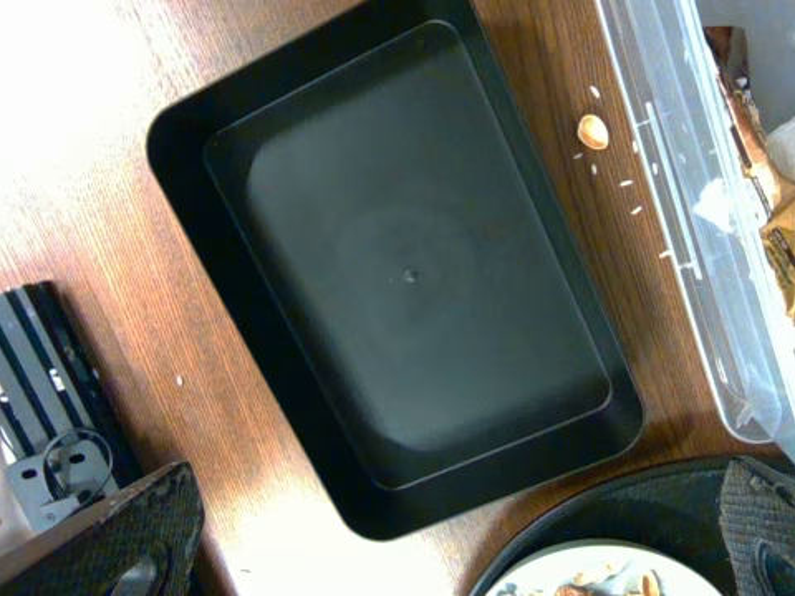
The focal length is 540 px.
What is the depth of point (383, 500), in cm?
34.6
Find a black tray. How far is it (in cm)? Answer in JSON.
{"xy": [348, 166], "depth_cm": 31.3}
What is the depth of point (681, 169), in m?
0.299
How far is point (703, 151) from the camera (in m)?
0.259
